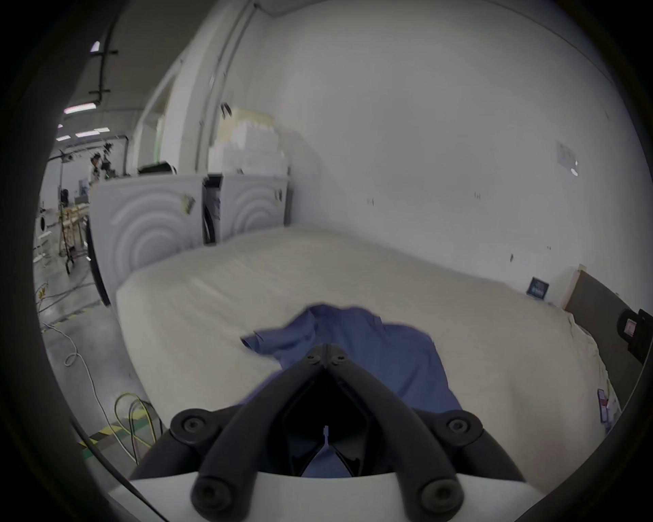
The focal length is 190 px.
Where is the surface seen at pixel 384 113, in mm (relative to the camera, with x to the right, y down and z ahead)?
(367, -943, 955)

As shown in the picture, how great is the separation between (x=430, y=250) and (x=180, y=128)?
2167mm

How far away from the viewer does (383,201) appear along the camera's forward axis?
1138 millimetres

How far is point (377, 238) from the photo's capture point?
1.220 meters

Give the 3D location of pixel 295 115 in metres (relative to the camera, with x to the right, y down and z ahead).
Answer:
(-0.257, -1.180, 1.249)

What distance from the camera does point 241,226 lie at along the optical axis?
1050 mm

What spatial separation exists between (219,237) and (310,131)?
100.9 cm

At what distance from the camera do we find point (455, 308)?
0.552m

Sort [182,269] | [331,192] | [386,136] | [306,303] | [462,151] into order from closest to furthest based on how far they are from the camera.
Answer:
1. [306,303]
2. [182,269]
3. [462,151]
4. [386,136]
5. [331,192]

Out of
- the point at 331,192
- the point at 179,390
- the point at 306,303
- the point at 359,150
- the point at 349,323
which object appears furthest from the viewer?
the point at 331,192

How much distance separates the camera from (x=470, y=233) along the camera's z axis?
919mm

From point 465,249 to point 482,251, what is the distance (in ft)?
0.378

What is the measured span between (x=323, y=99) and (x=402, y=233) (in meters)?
1.146

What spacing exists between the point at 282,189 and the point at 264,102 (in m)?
1.025

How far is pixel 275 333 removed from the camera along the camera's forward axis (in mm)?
363

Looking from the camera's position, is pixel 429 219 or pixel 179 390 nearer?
pixel 179 390

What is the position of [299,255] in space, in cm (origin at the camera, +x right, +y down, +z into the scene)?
(-11.2, -2.6, 79.0)

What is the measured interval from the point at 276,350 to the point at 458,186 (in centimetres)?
118.0

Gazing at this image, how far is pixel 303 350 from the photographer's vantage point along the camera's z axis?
0.334 meters

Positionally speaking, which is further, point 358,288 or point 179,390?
point 358,288

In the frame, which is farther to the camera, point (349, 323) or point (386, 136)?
point (386, 136)

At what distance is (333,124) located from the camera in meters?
1.136

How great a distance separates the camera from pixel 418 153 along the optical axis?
3.097ft
